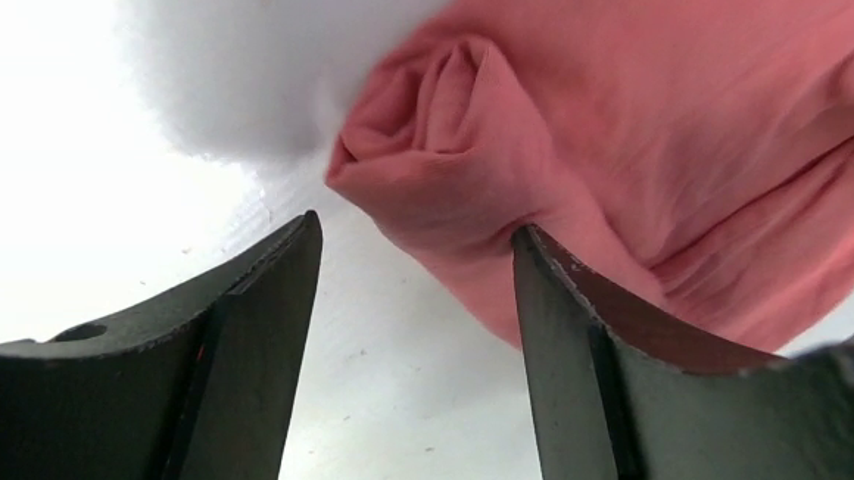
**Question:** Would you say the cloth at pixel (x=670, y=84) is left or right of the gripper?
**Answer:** Right!

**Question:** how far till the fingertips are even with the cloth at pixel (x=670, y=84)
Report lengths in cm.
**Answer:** The cloth at pixel (x=670, y=84) is 6.1 centimeters ahead.

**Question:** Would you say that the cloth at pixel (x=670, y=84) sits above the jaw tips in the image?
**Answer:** Yes.

